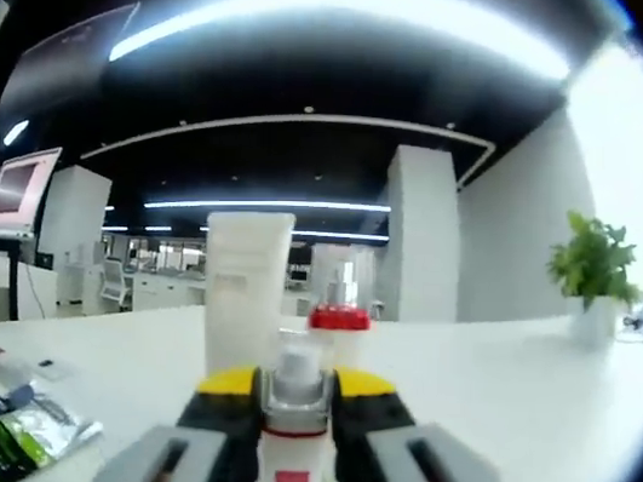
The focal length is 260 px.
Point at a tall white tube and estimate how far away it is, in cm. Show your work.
Pixel: (248, 290)
Opposite edges: (205, 292), (283, 295)
Span in the image = sqrt((283 - 205)^2 + (295 - 292)^2) = 78 px
Physical span ≈ 5.0 cm
Distance = focal length * physical span / span in the image = 260 * 5.0 / 78 = 16.7 cm
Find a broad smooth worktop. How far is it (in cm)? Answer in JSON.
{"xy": [491, 384], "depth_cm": 26.6}
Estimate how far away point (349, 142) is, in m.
2.914
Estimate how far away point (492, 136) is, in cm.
210.0
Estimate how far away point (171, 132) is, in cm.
276.9
